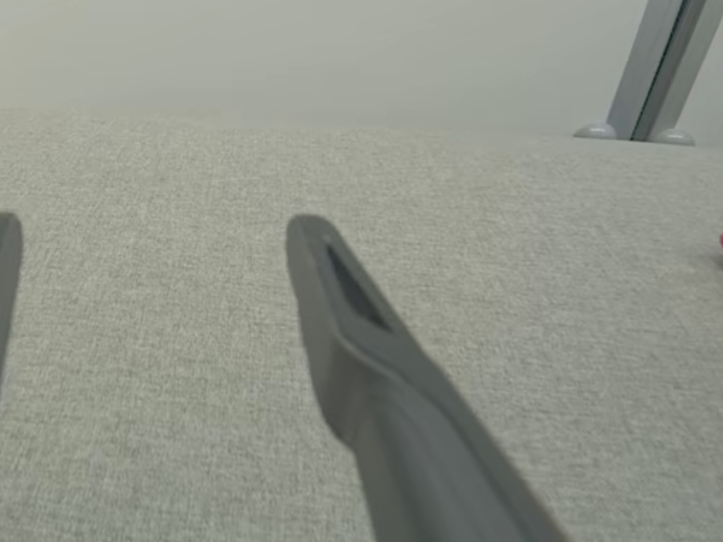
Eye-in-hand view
<question>What's the camera's distance to pixel (125, 372), in centimeters? Tell me briefly.</question>
<answer>Somewhere near 22.5 centimeters.</answer>
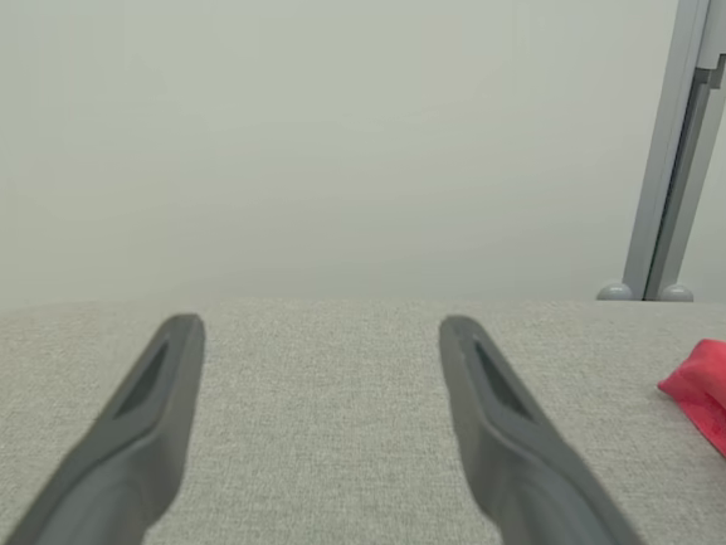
<question>What's the camera's distance to pixel (262, 159), in centimeters? Tell me briefly.</question>
<answer>Somewhere near 70.0 centimeters.</answer>
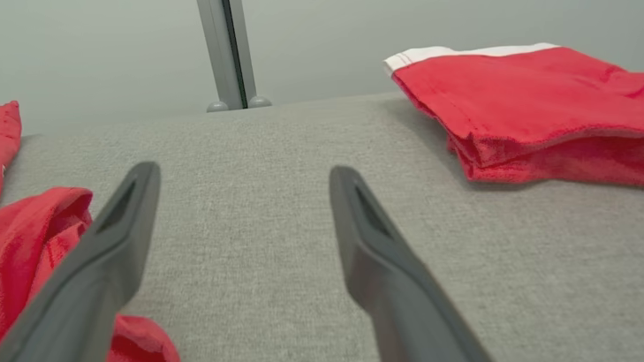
<question>What's the camera's distance to pixel (474, 55), in centimeters? Tell me briefly.</question>
<answer>Somewhere near 34.9 centimeters.</answer>
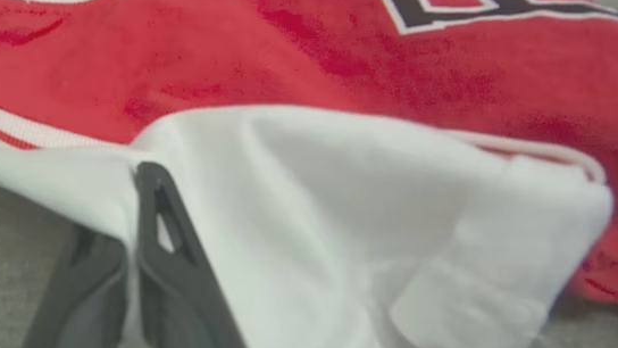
<question>What's the camera's distance to pixel (173, 117), in centimeters? Tell me briefly.</question>
<answer>Somewhere near 11.5 centimeters.</answer>
